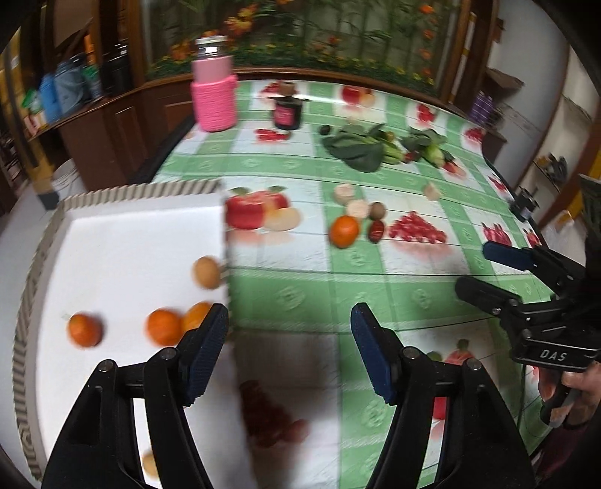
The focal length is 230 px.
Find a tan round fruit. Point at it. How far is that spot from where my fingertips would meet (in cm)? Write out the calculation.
Where the fingertips would meet: pixel (289, 307), depth ≈ 13.1 cm
Tan round fruit: pixel (206, 271), depth ≈ 17.9 cm
Ahead = object depth - fingertip depth = 17.9 - 13.1 = 4.8 cm
Right of the fingertips ≈ -6.7 cm
Down from the fingertips ≈ -1.5 cm
Distance = √(ahead² + right² + down²) = √(4.8² + (-6.7)² + (-1.5)²) = 8.4 cm
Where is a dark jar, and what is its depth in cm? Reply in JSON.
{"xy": [287, 109], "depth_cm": 36.3}
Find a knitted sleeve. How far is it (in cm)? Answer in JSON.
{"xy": [213, 85], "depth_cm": 30.4}
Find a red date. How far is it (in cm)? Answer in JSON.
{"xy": [375, 231], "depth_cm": 23.6}
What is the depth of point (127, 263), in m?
0.191
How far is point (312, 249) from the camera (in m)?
0.232
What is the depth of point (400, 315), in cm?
19.3
